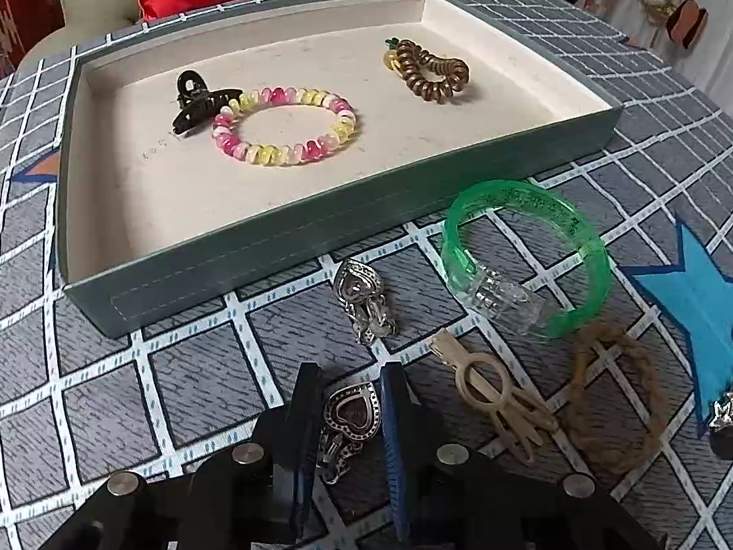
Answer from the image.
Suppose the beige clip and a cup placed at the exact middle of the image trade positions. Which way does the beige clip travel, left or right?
Left.
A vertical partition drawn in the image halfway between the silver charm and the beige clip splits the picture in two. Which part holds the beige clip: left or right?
Right.
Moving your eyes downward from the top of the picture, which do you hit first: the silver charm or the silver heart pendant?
The silver charm.
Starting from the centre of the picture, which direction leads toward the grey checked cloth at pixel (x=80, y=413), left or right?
Left.
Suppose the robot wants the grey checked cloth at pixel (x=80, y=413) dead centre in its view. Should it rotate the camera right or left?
Left.
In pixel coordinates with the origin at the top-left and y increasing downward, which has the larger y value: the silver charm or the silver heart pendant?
The silver heart pendant.
